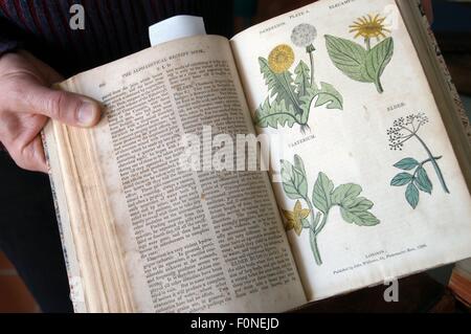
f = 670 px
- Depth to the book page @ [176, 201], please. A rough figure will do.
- 50 cm
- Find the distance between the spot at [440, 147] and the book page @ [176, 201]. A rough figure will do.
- 20 cm
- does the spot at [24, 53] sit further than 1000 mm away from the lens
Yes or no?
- No
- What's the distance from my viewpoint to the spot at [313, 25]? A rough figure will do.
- 52 cm
